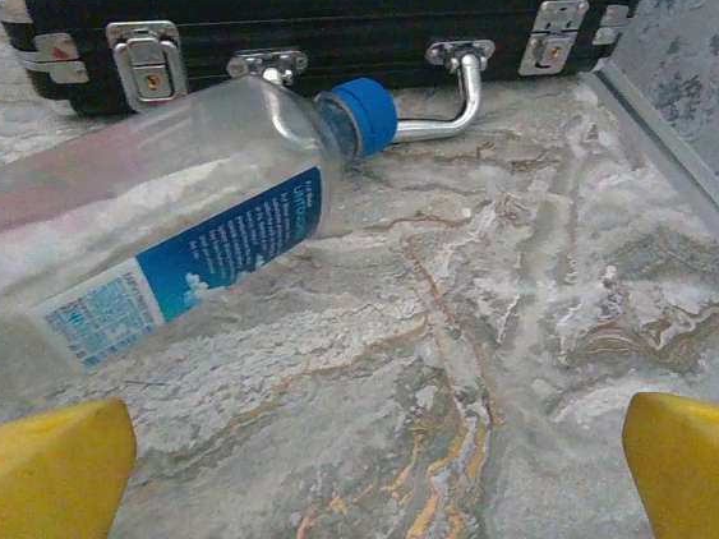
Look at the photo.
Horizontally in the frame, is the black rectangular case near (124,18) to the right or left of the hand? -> left
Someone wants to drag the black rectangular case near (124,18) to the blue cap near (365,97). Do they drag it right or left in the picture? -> right
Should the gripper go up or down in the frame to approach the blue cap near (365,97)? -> up
